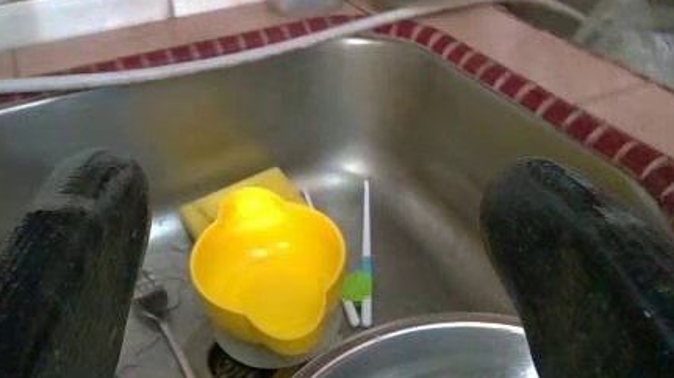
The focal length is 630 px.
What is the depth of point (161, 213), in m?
0.523
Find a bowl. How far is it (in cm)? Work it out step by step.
Location: (269, 258)
Endpoints: (200, 237), (337, 303)
Apparent span = √((337 - 200)² + (303 - 237)²) = 152 px
Real span ≈ 10.8 cm
Depth = focal length × real span / apparent span = 630 × 10.8 / 152 = 44.8 cm
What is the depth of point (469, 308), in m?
0.453
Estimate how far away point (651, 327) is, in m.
0.063
